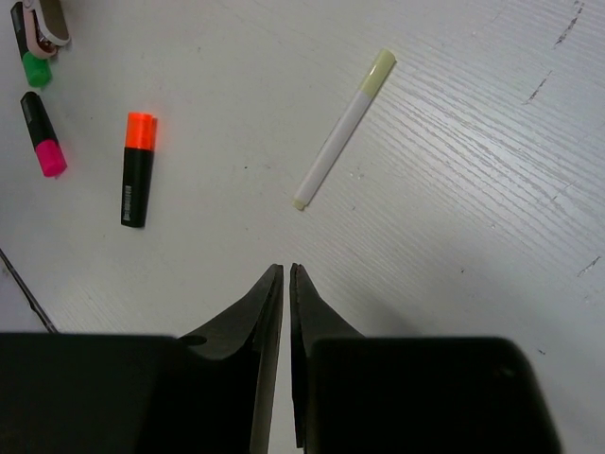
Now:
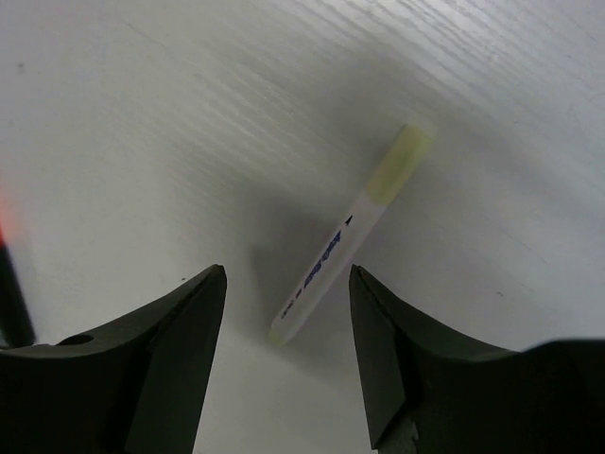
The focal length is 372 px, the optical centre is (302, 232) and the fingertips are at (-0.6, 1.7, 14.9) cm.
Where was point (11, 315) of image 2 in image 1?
[139, 197]
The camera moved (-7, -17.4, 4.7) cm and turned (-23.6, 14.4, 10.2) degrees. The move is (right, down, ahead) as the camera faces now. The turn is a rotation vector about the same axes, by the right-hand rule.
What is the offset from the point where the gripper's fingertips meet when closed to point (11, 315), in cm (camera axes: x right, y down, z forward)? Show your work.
Match in image 1: (139, 197)
Lens distortion: small
Corrected for the turn = (139, 197) rotated by (23.6, -14.4, -10.2) degrees = (-44, 55)
Parallax in y = 55 − 315 = -260 px
Pixels from centre = 55 − 232 = -177 px
Depth = (focal length × move down − pixels from centre × move ahead) ÷ parallax = (372 × (-17.4) − (-177) × 4.7) ÷ (-260) = (-6472.8 − (-831.9)) ÷ (-260) = -5640.9 ÷ (-260) = 21.7 cm
Right of the camera ≈ -17.3 cm
Down from the camera ≈ 4.9 cm
Offset = (right, down, depth) − fingertips = (-17.3, 4.9, 21.7) − (-0.6, 1.7, 14.9) = (-16.7, 3.2, 6.8) cm
Between the fingers? no
